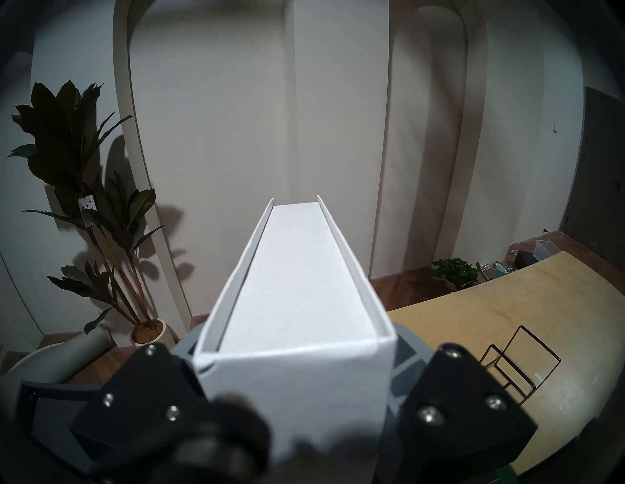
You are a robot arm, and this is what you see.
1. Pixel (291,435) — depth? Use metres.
about 0.07 meters
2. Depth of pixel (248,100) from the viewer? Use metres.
about 1.18 meters
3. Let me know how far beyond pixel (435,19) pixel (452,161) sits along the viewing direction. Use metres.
about 0.51 meters
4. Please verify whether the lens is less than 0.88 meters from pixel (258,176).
no
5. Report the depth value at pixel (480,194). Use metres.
about 1.68 meters
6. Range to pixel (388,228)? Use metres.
about 1.82 meters
